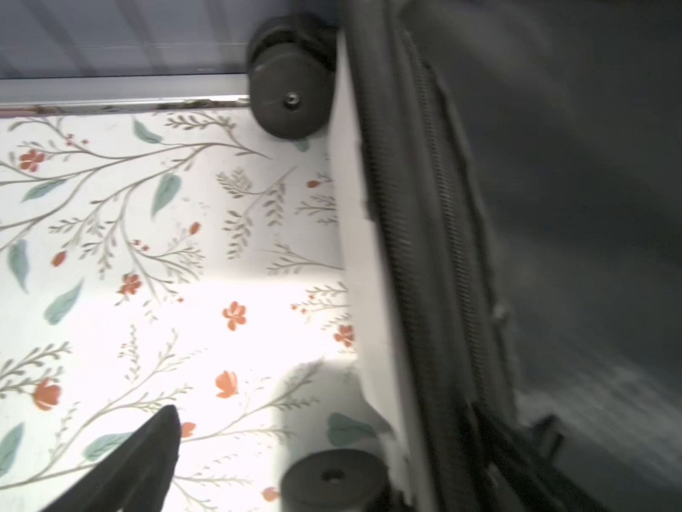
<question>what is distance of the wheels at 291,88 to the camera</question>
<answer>18 centimeters.</answer>
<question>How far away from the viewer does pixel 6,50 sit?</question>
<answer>19 centimeters.</answer>
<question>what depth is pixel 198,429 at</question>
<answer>17 centimeters.</answer>
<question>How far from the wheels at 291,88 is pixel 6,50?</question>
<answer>22 centimeters.</answer>
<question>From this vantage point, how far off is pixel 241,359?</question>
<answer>18 centimeters.</answer>
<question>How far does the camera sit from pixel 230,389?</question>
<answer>18 centimeters.</answer>
